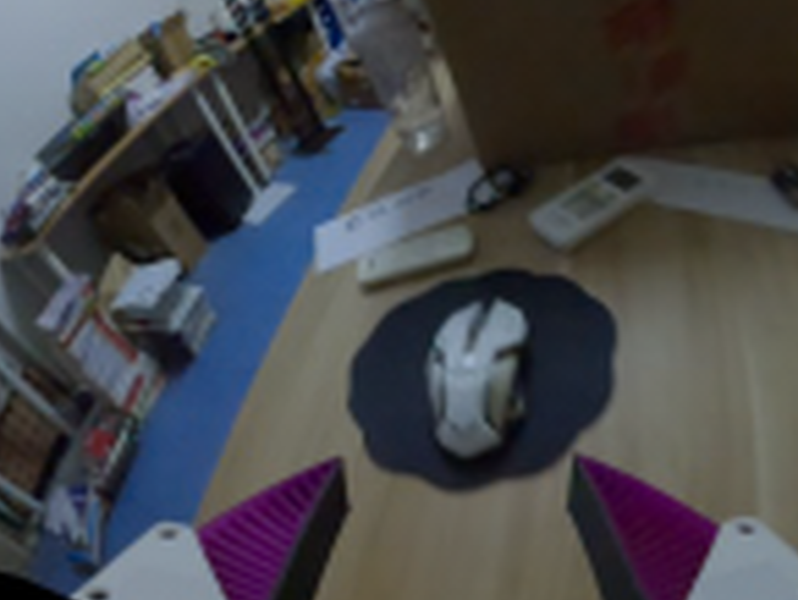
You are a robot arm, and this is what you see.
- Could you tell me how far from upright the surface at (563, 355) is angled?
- ~89 deg
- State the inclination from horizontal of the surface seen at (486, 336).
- ~18 deg
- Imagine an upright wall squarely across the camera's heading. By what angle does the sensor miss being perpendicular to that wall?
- ~47 deg
